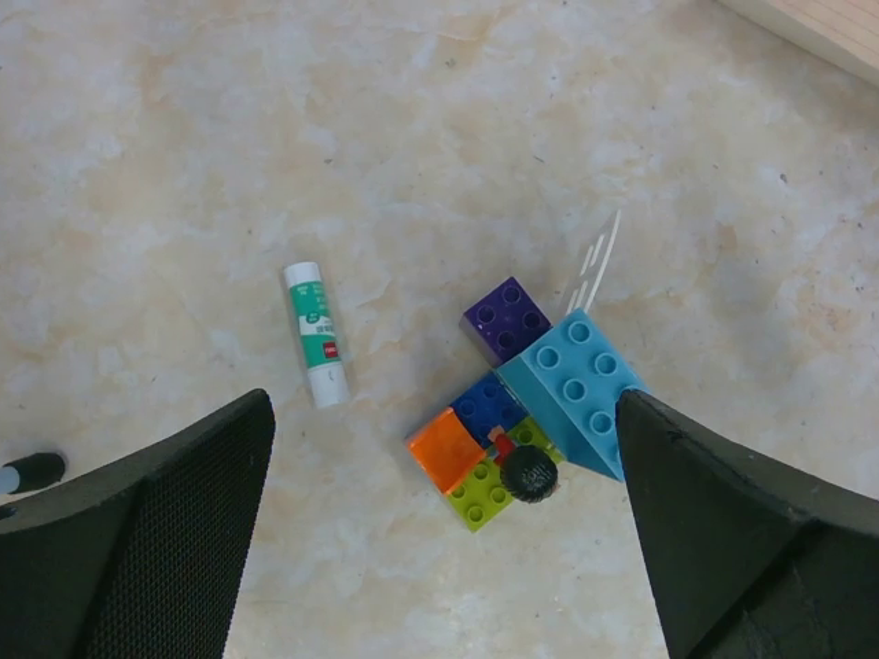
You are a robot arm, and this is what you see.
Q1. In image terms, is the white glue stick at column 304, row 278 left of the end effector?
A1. Yes.

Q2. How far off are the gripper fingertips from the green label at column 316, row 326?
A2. 19.3 cm.

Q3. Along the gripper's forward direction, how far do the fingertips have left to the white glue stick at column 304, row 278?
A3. 15.5 cm.

